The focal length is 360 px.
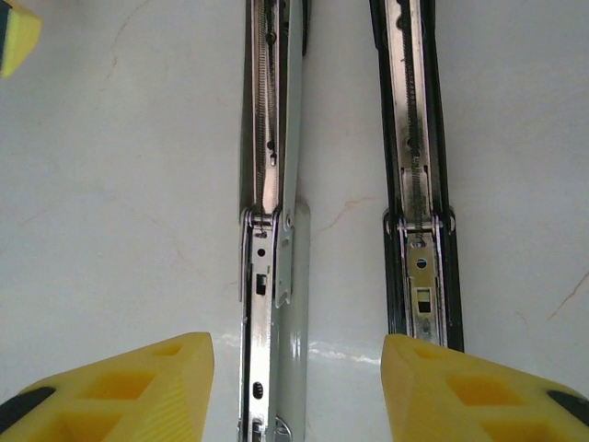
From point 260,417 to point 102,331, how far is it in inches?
5.28

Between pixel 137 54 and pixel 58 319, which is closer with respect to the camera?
pixel 137 54

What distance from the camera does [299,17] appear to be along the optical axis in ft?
0.529

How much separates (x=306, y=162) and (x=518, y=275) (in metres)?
0.111

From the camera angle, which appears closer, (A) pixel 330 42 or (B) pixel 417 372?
(B) pixel 417 372

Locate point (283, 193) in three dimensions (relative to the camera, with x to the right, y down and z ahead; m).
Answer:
(-0.004, -0.012, 0.164)

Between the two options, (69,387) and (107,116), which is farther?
(107,116)

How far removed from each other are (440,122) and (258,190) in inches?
3.22

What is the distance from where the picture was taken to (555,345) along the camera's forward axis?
160mm

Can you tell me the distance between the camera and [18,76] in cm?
23.8

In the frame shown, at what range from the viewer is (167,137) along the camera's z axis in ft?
0.685

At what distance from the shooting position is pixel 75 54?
22.0 cm

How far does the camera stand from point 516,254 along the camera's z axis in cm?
16.0

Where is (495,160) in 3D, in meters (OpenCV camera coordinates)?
(0.089, -0.026, 0.157)

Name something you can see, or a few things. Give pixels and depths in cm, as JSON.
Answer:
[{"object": "open stapler", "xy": [271, 138], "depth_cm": 16.1}]

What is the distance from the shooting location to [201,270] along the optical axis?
214 mm

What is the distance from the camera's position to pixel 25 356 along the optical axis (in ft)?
0.912

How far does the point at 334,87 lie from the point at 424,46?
49mm
